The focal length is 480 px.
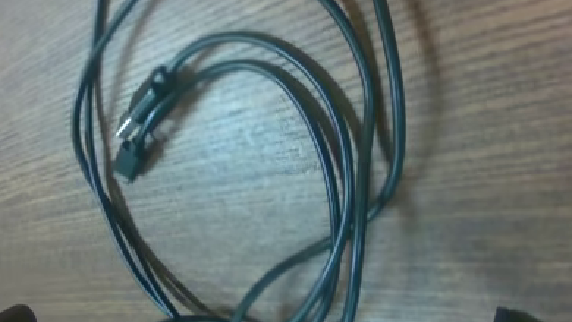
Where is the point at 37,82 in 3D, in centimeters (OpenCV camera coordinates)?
(-11.9, -3.8, 22.3)

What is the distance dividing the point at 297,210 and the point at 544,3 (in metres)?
0.09

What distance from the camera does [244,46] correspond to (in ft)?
0.52

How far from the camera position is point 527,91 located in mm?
119

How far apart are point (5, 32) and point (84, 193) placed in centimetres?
9.3

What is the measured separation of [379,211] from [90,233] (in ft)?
0.47

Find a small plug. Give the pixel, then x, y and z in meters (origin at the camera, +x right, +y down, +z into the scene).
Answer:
[143, 129], at (-0.055, -0.012, 0.181)

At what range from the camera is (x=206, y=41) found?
16.4 cm

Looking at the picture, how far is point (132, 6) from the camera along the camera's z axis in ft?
0.60

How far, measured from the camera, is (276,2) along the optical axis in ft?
0.49

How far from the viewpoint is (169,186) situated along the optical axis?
0.19 metres

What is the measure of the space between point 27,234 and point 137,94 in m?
0.13

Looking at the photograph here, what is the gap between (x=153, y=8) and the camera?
0.583ft

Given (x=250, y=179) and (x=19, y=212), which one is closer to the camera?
(x=250, y=179)

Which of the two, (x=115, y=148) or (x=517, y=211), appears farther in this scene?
(x=115, y=148)

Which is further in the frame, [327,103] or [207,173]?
[207,173]

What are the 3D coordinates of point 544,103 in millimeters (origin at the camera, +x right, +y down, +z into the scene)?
(63, -14, 117)

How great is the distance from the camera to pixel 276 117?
0.516 ft
